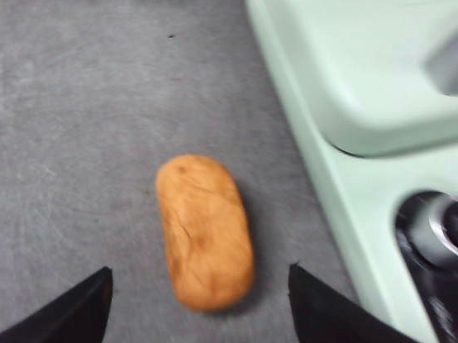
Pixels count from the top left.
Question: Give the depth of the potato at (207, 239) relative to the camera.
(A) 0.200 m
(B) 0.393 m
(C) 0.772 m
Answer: (A)

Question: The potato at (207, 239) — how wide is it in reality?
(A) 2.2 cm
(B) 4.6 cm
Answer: (B)

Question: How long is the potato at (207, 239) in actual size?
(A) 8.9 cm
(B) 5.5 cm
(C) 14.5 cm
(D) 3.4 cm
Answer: (A)

